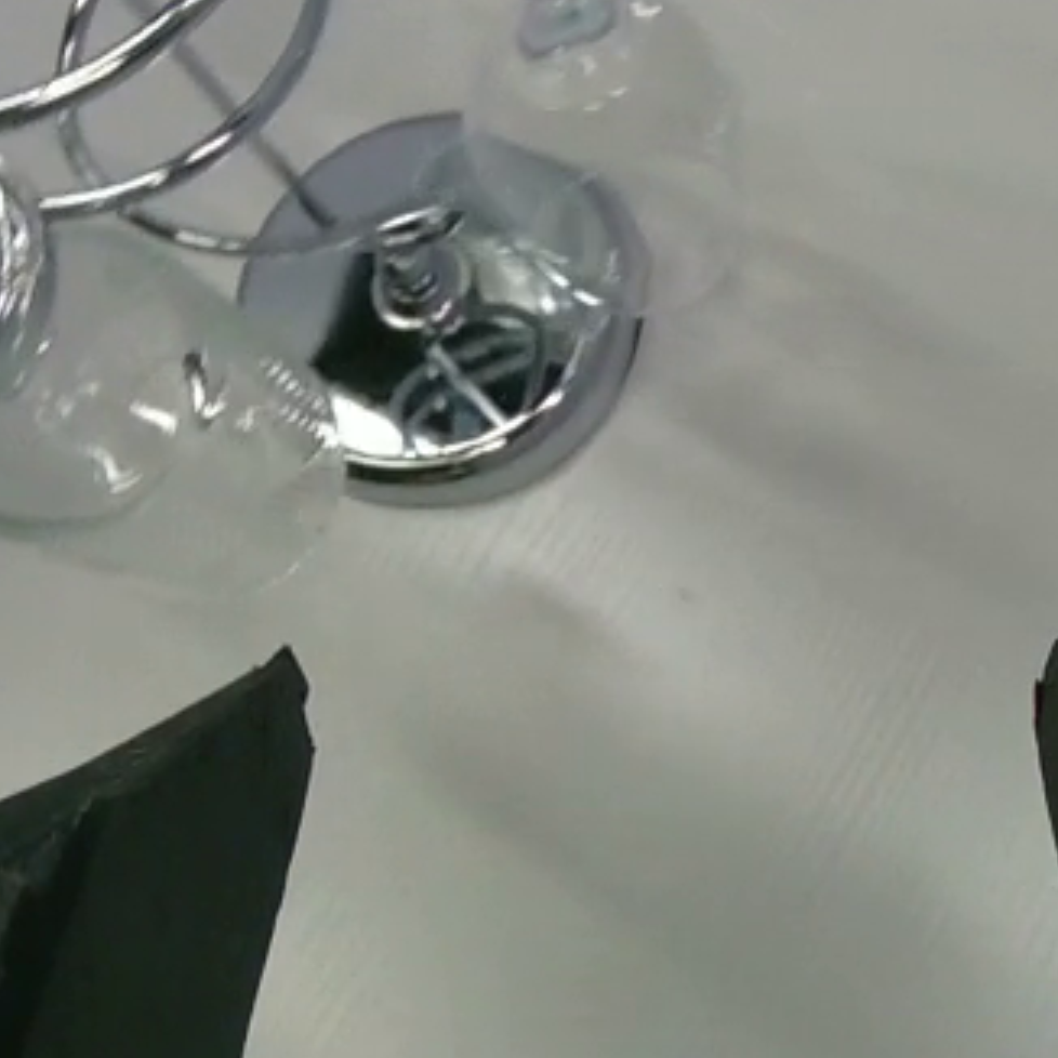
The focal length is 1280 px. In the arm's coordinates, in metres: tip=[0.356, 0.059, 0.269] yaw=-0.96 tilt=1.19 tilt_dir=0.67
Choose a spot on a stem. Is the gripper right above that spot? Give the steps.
Stem: at (566, 11)
Spot straight below the gripper: (813, 852)
Gap right in the picture ≈ -0.043 m
Gap up in the picture ≈ 0.180 m
Picture right, in the arm's axes = (cos(yaw), sin(yaw)) = (cos(-0.96), sin(-0.96)) = (0.574, -0.819)
Picture up, in the arm's axes = (-sin(yaw), cos(yaw)) = (0.819, 0.574)
Move = gap right · picture right + gap up · picture up = -0.043 · (0.574, -0.819) + 0.180 · (0.819, 0.574) = (0.123, 0.139) m
Target = tip + move = (0.356, 0.059) + (0.123, 0.139) = (0.479, 0.198) m
Length of the move = √(0.123² + 0.139²) = 0.186 m
Lined up (within 0.02 m)? 0.186 ≥ 0.02, so no
